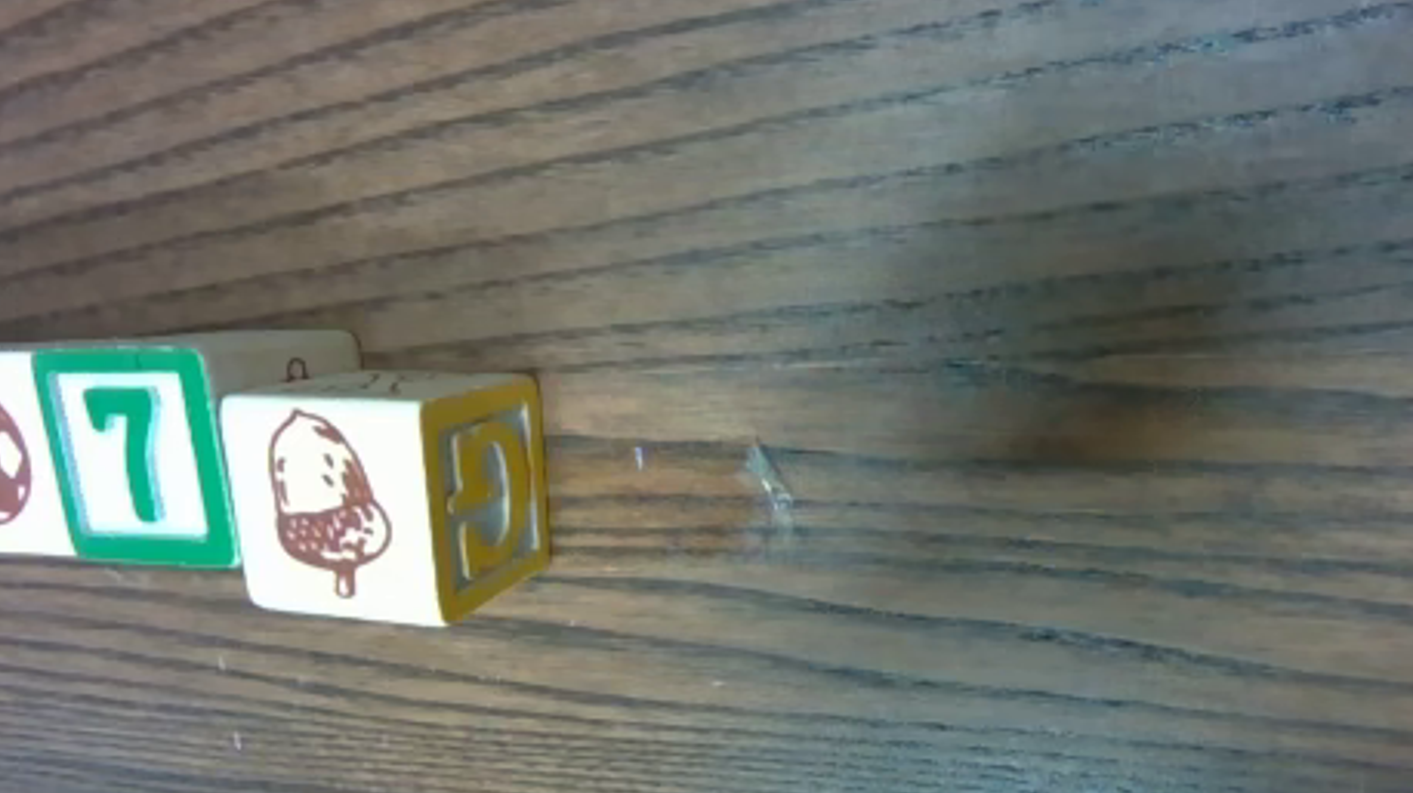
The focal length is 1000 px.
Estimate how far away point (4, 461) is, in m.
0.14
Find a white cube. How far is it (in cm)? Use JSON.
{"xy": [387, 461], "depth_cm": 12.5}
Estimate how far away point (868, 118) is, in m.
0.13
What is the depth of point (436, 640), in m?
0.17
